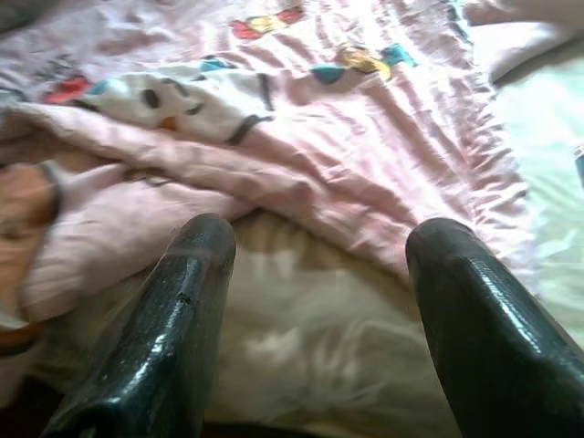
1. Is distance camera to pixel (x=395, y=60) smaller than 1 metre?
yes
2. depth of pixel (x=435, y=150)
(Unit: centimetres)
34.7 centimetres
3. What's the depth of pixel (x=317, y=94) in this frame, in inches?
15.4 inches
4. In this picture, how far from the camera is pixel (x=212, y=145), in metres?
0.330 metres
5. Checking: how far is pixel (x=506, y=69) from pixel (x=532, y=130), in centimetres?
11.3 centimetres
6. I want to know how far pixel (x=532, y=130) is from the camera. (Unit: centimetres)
40.8 centimetres
